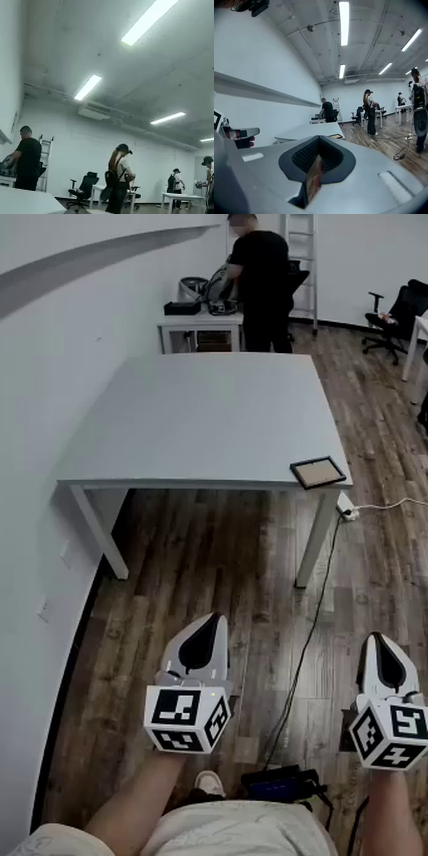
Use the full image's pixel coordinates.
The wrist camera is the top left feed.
### Give me the direct distance from point (198,155) to point (155,42).
A: 19.94 m
B: 8.89 m
C: 13.31 m
D: 5.94 m
D

### camera distance: point (39,24) less than point (150,69)?
A: No
B: Yes
B

### How far does point (198,155) lie from the point of view of this shot?
A: 3.83 m
B: 6.46 m
B

### what is distance of point (41,66) to the camera
A: 1.62 m
B: 0.81 m
C: 3.24 m
D: 0.41 m
C

